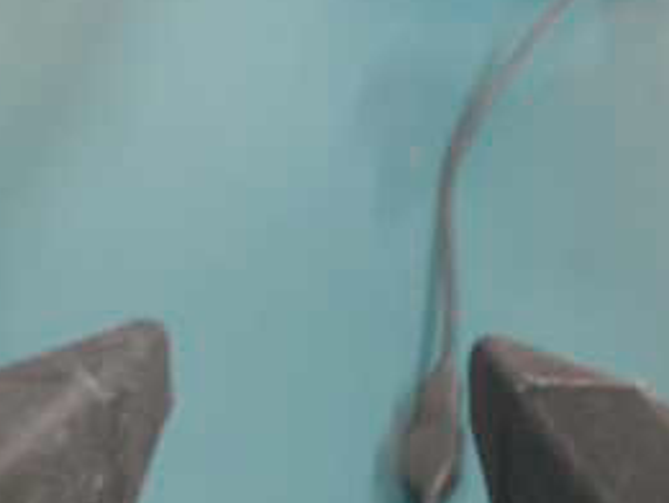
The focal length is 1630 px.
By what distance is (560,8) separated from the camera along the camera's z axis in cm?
67.1

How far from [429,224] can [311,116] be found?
7.1cm

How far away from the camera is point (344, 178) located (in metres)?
0.567

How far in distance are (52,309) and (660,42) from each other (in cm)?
28.8

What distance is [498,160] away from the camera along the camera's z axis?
0.584 m

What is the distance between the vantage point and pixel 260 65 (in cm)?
61.7

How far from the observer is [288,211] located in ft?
1.803

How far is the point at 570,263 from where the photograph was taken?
54.2cm

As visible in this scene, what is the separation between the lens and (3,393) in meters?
0.117

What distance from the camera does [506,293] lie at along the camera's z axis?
52.6 centimetres

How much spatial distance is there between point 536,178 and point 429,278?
0.072 meters

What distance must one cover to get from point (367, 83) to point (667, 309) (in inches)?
6.01

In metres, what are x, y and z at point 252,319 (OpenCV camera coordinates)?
(-0.025, 0.021, 0.506)

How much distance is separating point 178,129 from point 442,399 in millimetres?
160

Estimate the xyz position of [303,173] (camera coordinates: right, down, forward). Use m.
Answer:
(-0.011, -0.027, 0.567)

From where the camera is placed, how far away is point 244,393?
0.481 metres

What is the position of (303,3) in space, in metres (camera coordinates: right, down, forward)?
(-0.012, -0.099, 0.655)

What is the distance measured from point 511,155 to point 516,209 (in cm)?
3.2
